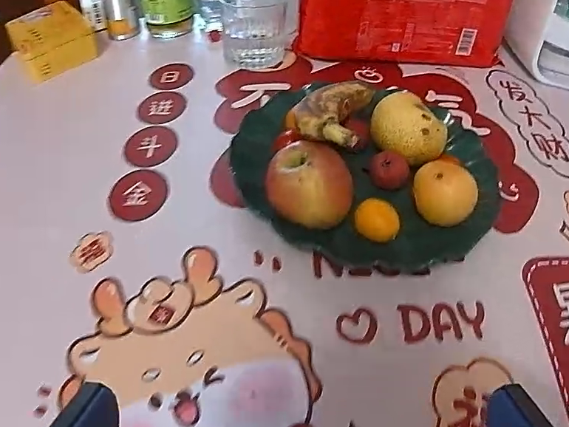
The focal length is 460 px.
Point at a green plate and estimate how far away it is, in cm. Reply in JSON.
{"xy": [420, 245], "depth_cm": 35.0}
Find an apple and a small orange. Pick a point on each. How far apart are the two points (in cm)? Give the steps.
Apple: at (309, 182), depth ≈ 31.5 cm
Small orange: at (375, 219), depth ≈ 34.0 cm
Difference in the image plane ≈ 5.5 cm
Depth difference = 34.0 - 31.5 = 2.5 cm
Distance = sqrt(difference in the image plane^2 + depth difference^2) = sqrt(5.5^2 + 2.5^2) = 6.0 cm
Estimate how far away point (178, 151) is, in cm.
41.7
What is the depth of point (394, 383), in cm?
29.1
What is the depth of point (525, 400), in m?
0.10
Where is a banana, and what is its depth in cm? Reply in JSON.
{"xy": [321, 112], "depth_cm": 32.6}
